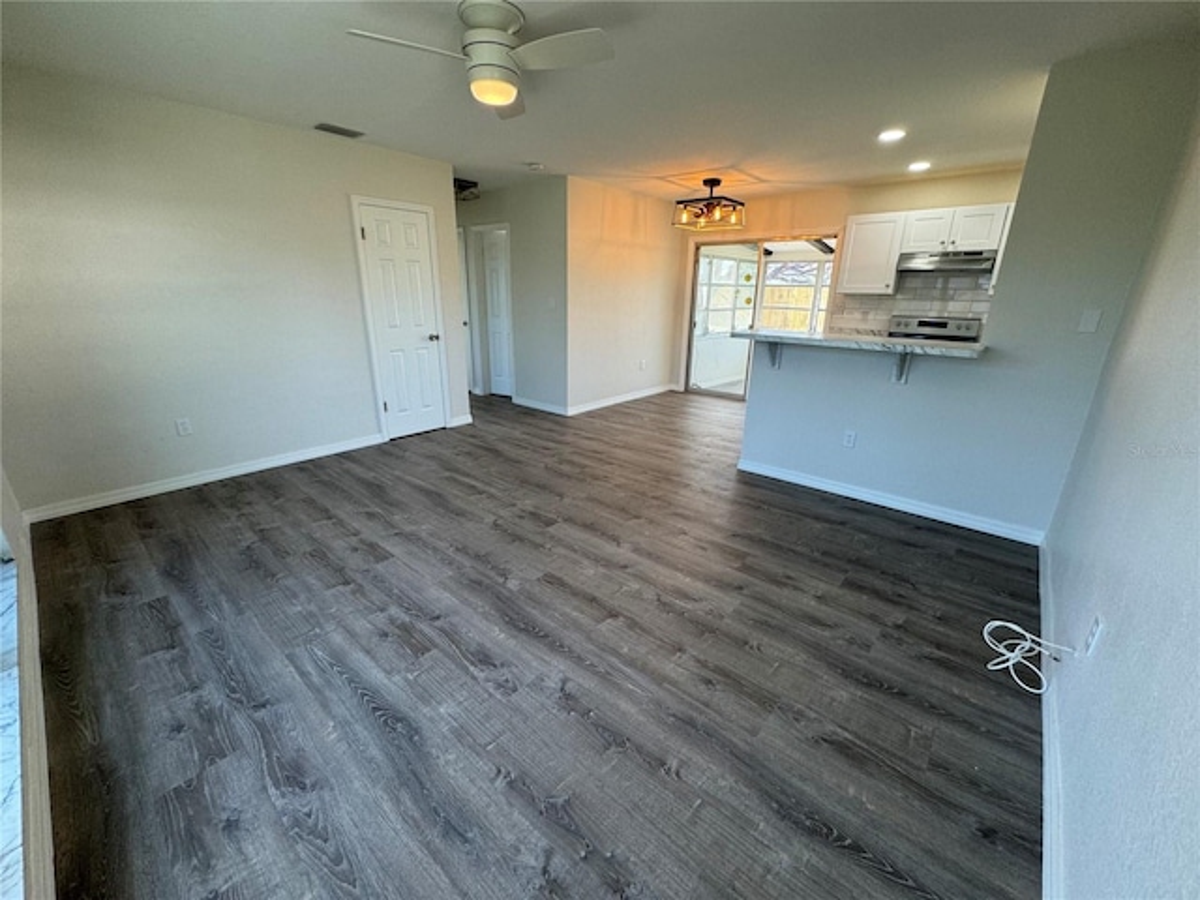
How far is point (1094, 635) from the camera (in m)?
1.43
